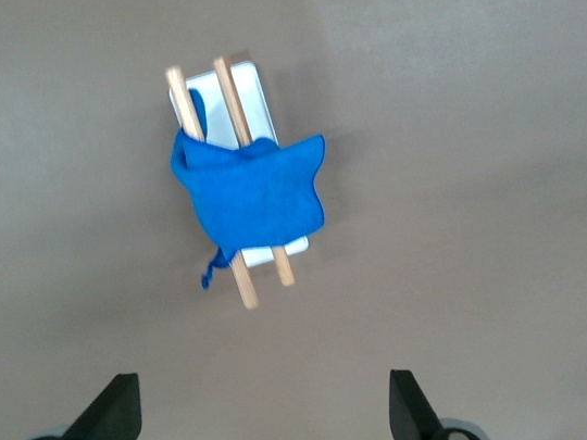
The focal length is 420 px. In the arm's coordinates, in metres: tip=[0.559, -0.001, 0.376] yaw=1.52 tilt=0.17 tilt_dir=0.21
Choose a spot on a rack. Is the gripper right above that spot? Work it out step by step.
Rack: at (252, 89)
Going straight down, the gripper lands at: (271, 216)
Error right in the image ~ -0.018 m
Error up in the image ~ 0.126 m
Image right, in the arm's axes = (cos(yaw), sin(yaw)) = (cos(1.52), sin(1.52)) = (0.051, 0.999)
Image up, in the arm's axes = (-sin(yaw), cos(yaw)) = (-0.999, 0.051)
Move = error right * image right + error up * image up = -0.018 * (0.051, 0.999) + 0.126 * (-0.999, 0.051) = (-0.127, -0.012) m
New position = tip + move = (0.559, -0.001) + (-0.127, -0.012) = (0.432, -0.013) m
Length of the move = sqrt((-0.127)**2 + (-0.012)**2) = 0.128 m
Lined up (within 0.02 m)? 0.128 >= 0.02, so no
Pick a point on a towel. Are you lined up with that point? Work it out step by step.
Towel: at (252, 197)
Going straight down, the gripper lands at: (271, 216)
Error right in the image ~ -0.017 m
Error up in the image ~ 0.021 m
Image right, in the arm's axes = (cos(yaw), sin(yaw)) = (cos(1.52), sin(1.52)) = (0.051, 0.999)
Image up, in the arm's axes = (-sin(yaw), cos(yaw)) = (-0.999, 0.051)
Move = error right * image right + error up * image up = -0.017 * (0.051, 0.999) + 0.021 * (-0.999, 0.051) = (-0.022, -0.016) m
New position = tip + move = (0.559, -0.001) + (-0.022, -0.016) = (0.537, -0.017) m
Length of the move = sqrt((-0.022)**2 + (-0.016)**2) = 0.027 m
Lined up (within 0.02 m)? 0.027 >= 0.02, so no
